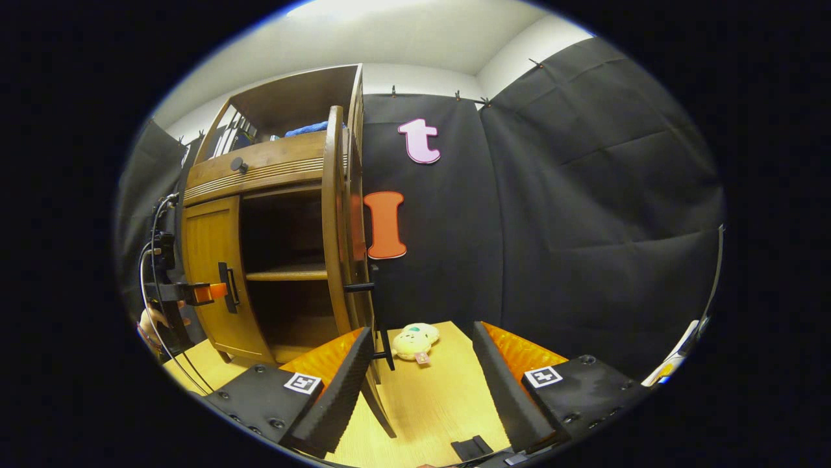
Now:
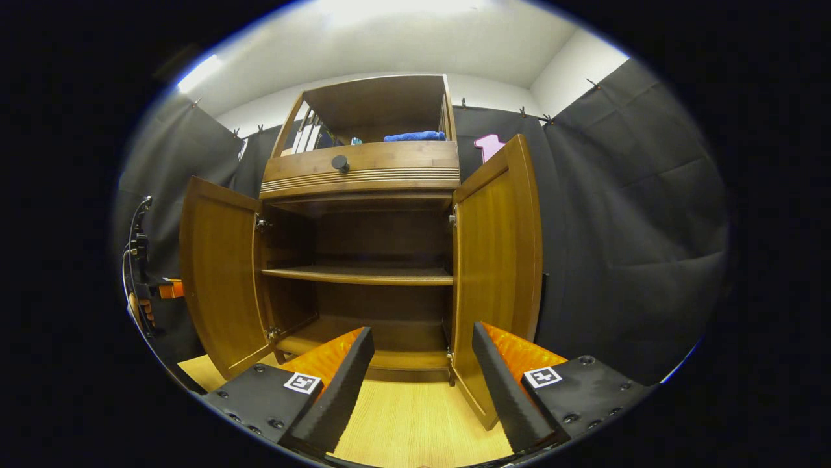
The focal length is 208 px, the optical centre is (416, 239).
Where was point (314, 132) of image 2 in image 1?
[231, 135]
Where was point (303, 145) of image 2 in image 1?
[221, 149]
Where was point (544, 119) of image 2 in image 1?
[481, 102]
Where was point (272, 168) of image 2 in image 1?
[193, 175]
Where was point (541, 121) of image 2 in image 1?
[478, 104]
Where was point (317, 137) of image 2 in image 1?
[233, 140]
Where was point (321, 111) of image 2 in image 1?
[247, 112]
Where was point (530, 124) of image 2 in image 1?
[464, 107]
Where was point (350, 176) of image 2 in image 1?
[248, 176]
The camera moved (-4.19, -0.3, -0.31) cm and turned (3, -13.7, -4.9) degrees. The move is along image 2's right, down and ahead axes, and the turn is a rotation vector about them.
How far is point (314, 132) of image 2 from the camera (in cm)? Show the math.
Same point in image 1: (231, 135)
Lens distortion: too large to triangulate
Depth by eye ≈ 18.5 cm
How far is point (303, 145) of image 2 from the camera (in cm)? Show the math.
Same point in image 1: (221, 149)
Lens distortion: too large to triangulate
Depth by eye ≈ 18.1 cm
